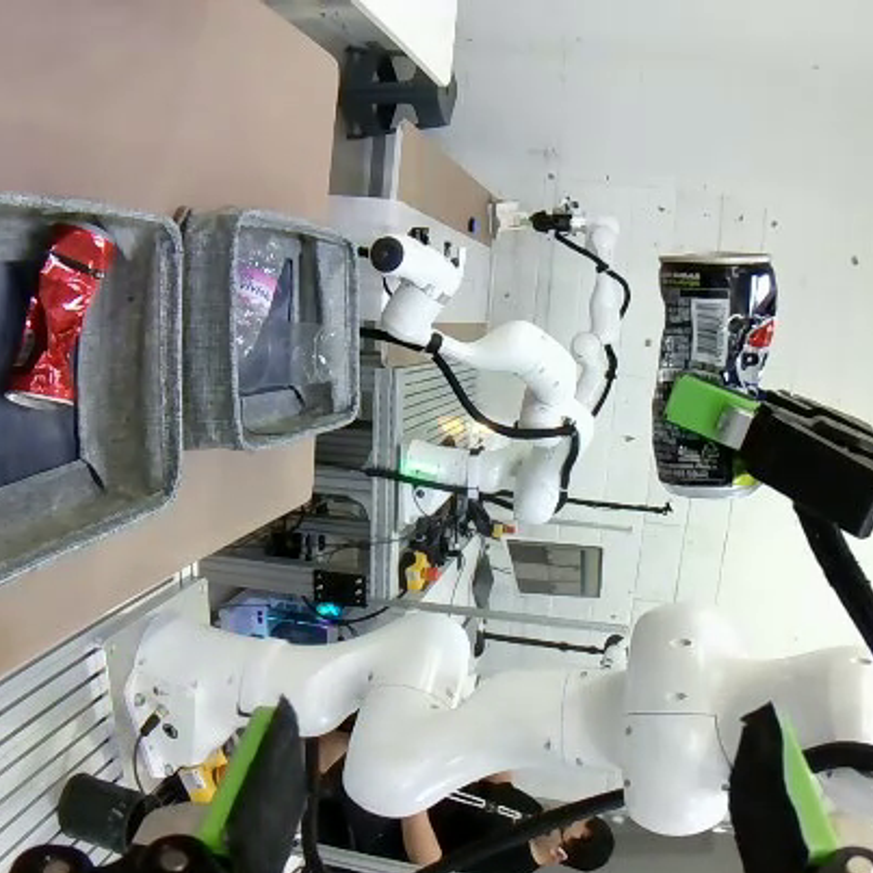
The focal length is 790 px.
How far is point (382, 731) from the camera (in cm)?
81.0
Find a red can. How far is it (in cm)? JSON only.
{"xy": [79, 258], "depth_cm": 46.2}
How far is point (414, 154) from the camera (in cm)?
182.5
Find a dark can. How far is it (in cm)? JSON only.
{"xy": [720, 293], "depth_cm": 31.5}
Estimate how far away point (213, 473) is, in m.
0.784
